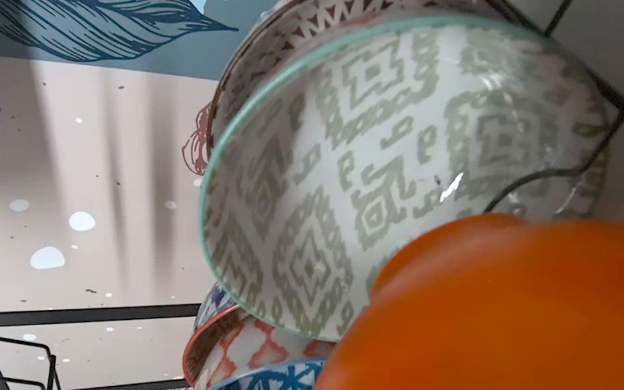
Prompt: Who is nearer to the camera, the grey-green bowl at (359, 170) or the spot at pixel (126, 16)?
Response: The grey-green bowl at (359, 170)

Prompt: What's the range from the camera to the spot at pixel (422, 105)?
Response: Approx. 14.0 cm

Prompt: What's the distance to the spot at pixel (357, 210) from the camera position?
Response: Approx. 17.4 cm

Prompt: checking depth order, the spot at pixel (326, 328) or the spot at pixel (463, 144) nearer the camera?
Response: The spot at pixel (463, 144)

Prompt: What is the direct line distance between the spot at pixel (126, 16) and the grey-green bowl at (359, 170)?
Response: Approx. 23.0 cm

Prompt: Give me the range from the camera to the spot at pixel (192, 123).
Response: Approx. 37.3 cm

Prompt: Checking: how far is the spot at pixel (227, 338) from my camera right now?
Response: Approx. 19.8 cm

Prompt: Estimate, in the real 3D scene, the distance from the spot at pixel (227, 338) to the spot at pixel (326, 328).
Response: Approx. 5.3 cm

